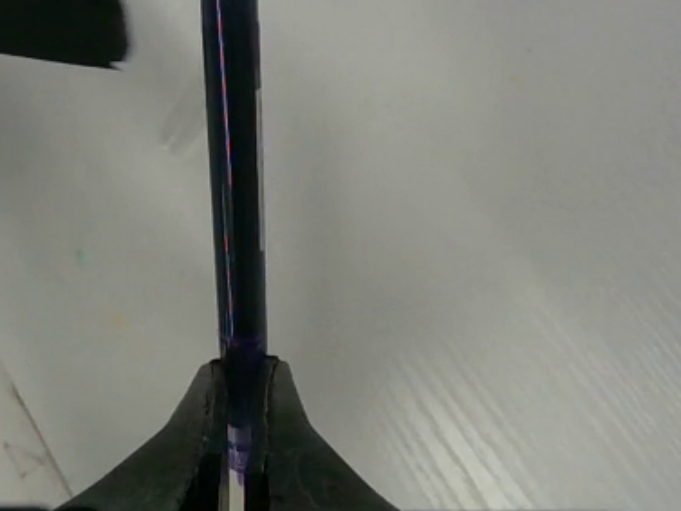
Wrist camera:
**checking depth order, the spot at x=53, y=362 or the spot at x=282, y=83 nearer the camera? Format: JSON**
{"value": "spot at x=282, y=83"}

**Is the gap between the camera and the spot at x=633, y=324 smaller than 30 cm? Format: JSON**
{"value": true}

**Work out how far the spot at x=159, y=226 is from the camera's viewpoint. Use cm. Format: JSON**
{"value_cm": 28.5}

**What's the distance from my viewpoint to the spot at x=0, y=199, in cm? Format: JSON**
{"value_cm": 32.3}

